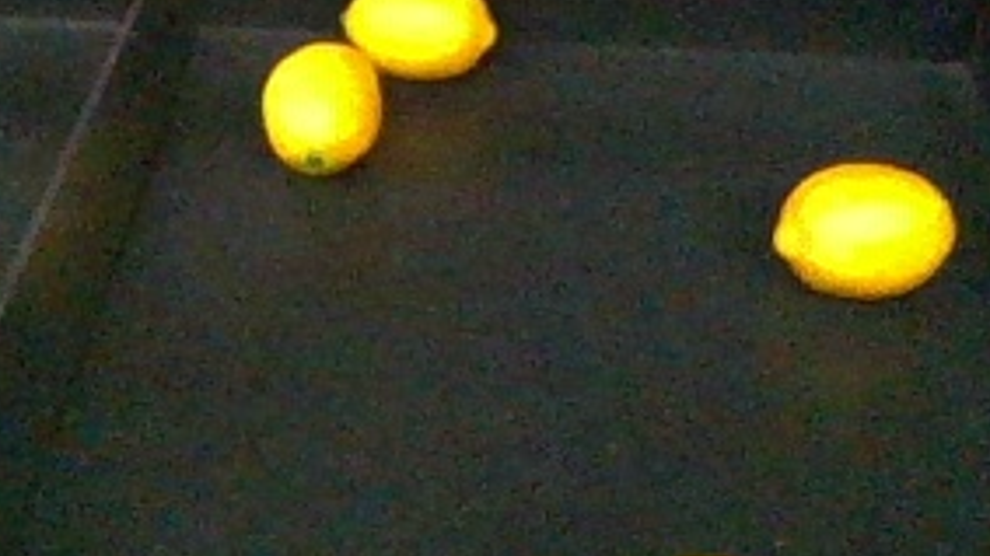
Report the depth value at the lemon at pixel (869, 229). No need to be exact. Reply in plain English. I'd say 686 mm.
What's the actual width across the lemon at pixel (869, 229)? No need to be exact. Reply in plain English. I'd say 80 mm.
